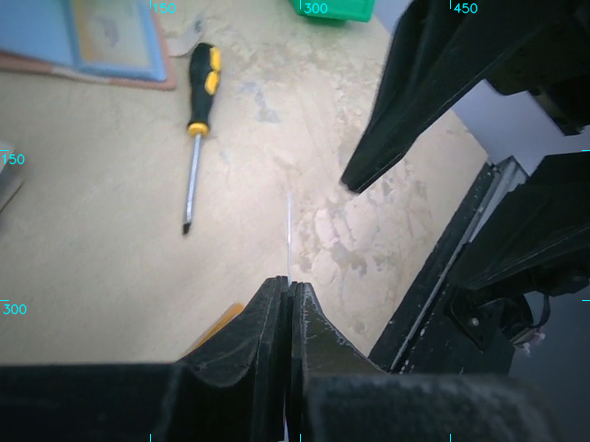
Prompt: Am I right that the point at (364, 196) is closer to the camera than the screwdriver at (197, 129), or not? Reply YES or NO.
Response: NO

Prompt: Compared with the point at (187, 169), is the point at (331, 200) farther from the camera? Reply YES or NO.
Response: YES

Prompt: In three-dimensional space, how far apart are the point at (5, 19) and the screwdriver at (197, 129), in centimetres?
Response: 15.7

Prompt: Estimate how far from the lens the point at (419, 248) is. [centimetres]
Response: 47.6

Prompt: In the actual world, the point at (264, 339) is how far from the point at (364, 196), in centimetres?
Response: 38.8

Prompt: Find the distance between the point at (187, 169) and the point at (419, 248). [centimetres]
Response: 28.6

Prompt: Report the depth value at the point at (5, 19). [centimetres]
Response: 30.6

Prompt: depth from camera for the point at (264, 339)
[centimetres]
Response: 8.9

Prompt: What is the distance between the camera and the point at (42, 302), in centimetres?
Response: 26.1

